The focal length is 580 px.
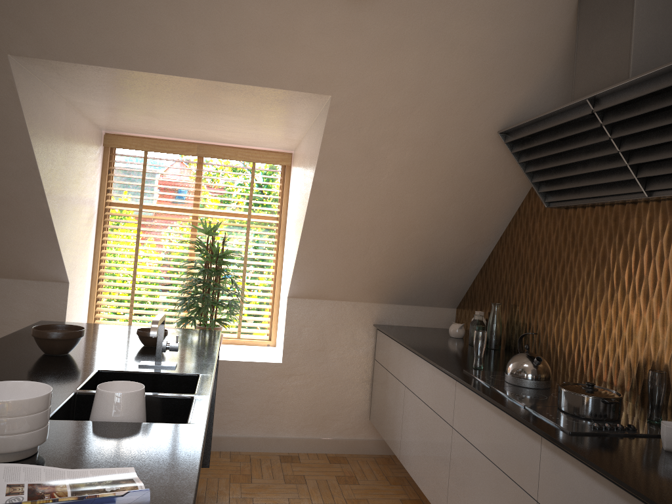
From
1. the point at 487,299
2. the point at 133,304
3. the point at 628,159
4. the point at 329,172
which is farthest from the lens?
the point at 133,304

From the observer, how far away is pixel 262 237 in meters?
4.75

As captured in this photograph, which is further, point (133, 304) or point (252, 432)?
point (133, 304)

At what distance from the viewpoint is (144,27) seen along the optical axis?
2496 millimetres

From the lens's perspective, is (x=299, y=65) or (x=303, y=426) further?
(x=303, y=426)

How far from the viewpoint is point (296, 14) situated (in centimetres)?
248

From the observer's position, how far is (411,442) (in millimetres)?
3216

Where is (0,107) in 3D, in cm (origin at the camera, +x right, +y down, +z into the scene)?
(-160, -57, 277)

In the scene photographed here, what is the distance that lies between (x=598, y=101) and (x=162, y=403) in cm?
195

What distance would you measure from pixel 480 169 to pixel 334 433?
2167mm

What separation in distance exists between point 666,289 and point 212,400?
96.0 inches

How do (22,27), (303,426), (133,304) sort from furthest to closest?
(133,304) → (303,426) → (22,27)

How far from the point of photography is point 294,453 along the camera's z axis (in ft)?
13.4

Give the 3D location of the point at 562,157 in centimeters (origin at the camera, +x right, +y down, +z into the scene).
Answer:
(105, -33, 270)

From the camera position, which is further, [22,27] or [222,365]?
[222,365]

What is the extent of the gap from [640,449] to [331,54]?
1.95 metres

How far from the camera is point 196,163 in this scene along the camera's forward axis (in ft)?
14.9

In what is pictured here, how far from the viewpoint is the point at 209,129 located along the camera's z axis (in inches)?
157

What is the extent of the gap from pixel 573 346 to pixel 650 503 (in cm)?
148

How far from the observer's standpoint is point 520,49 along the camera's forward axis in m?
2.66

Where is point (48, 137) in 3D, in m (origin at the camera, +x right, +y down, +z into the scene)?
(-1.58, -0.49, 3.20)

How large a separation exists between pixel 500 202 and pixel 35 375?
2551 millimetres

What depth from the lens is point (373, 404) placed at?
4.09 metres
